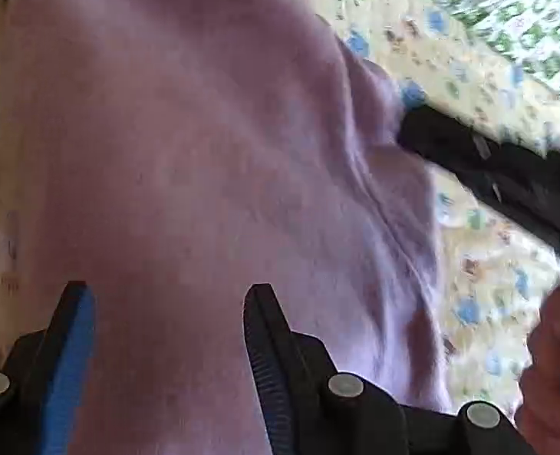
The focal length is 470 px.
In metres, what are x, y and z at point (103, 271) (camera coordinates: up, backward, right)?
(-0.016, -0.152, -0.059)

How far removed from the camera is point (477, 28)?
22.70 inches

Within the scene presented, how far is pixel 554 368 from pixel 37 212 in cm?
23.6

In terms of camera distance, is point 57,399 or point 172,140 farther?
point 172,140

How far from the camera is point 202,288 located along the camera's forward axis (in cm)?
17.1

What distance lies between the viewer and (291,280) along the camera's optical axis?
0.669 feet

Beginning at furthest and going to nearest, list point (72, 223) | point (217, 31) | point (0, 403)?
point (217, 31) > point (72, 223) > point (0, 403)

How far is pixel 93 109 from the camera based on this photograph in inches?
6.38

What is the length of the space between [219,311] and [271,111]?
0.338 ft

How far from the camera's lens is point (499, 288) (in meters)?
0.480

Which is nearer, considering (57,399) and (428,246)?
(57,399)

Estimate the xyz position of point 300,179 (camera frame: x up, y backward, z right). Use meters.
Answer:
(0.022, -0.225, 0.010)

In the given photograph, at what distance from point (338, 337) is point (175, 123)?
120 mm

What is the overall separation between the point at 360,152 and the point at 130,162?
0.145 meters

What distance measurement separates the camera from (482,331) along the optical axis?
43.7cm

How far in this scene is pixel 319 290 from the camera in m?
0.214

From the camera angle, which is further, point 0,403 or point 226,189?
point 226,189

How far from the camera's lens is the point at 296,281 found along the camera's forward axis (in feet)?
0.677

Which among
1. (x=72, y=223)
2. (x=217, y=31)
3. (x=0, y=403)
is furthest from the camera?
(x=217, y=31)

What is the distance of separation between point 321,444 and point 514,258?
20.51 inches

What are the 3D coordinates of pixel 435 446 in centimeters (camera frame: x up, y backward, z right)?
(-4.1, -7.9, 3.1)

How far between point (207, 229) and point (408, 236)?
0.138 metres

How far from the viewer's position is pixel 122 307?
153 millimetres
